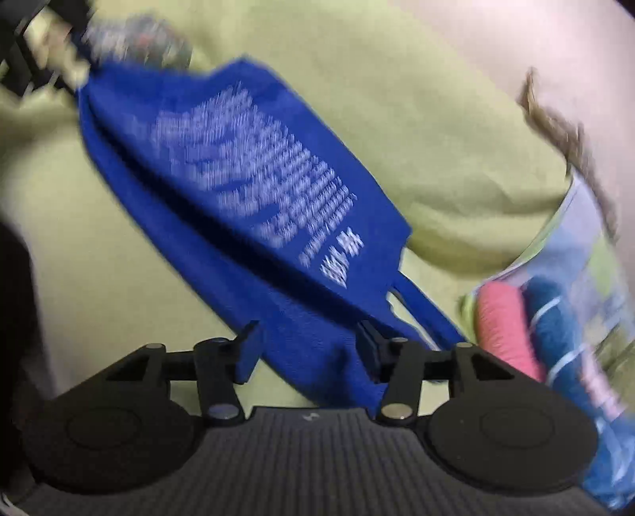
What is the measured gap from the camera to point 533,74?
0.52 metres

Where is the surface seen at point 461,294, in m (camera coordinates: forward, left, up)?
(0.575, -0.307, -0.069)

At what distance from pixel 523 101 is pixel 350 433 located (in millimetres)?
909

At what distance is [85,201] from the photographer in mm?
148

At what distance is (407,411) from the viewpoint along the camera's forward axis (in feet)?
0.19

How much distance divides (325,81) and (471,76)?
0.30 metres

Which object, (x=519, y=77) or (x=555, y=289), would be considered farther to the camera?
(x=519, y=77)

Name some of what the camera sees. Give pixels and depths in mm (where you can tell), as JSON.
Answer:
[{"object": "blue roll", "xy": [556, 341], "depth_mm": 310}, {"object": "blue handle strap", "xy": [429, 310]}, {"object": "pink roll", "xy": [504, 330], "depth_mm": 396}]

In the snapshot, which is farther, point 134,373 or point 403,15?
point 403,15

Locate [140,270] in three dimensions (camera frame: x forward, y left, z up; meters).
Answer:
(0.148, 0.102, -0.005)

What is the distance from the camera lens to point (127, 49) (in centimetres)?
31.0

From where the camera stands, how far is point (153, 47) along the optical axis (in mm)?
362

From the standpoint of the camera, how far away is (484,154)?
0.48 metres

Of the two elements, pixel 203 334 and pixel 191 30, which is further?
pixel 191 30

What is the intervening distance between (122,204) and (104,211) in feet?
0.05

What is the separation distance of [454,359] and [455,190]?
20.15 inches

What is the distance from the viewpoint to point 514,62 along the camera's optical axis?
0.53 meters

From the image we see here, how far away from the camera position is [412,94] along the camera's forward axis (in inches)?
18.84
